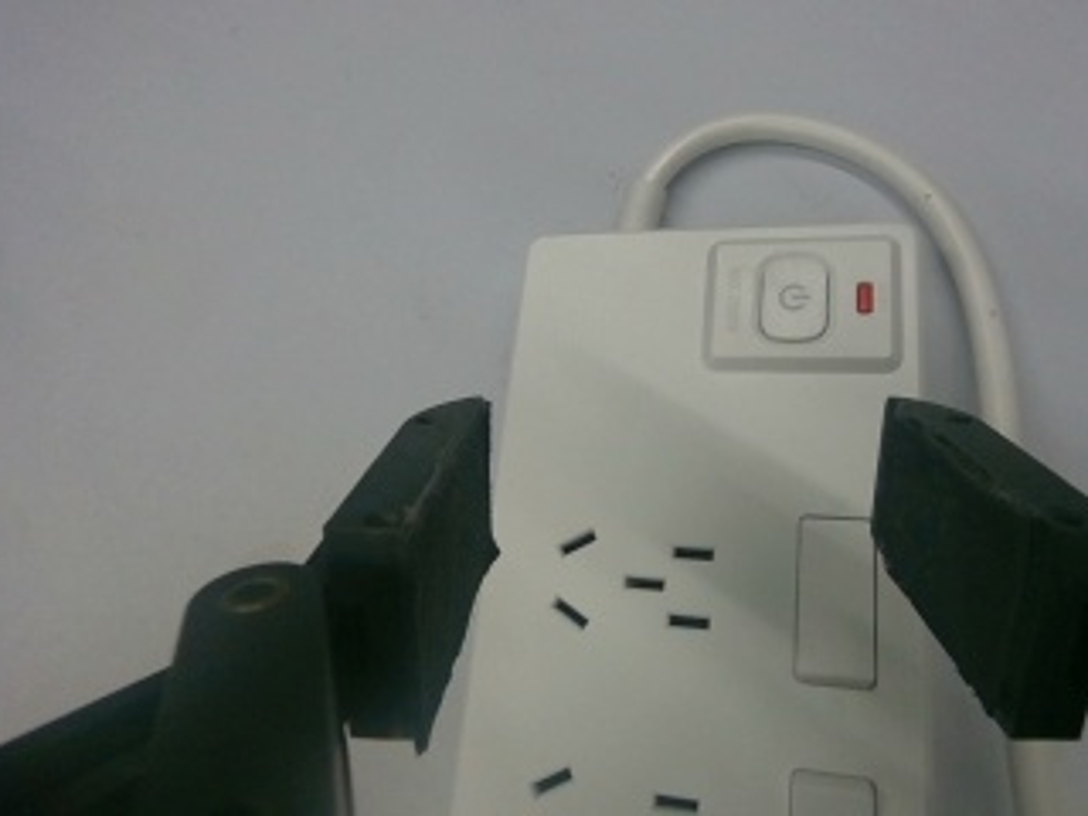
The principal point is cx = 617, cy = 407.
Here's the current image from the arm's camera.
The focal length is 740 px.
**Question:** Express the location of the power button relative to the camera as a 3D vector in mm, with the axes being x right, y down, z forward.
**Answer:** 35, -20, 146

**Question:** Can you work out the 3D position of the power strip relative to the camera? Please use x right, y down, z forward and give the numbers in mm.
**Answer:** 9, 11, 147

